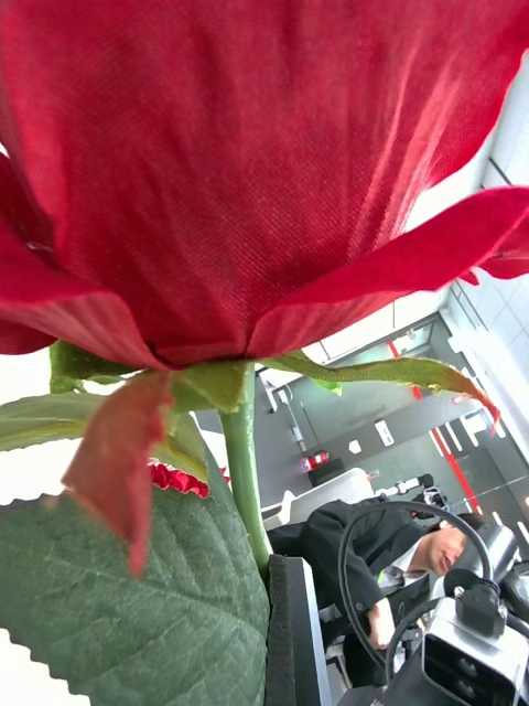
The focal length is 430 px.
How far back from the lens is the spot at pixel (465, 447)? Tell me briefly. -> The depth is 13.8 ft.
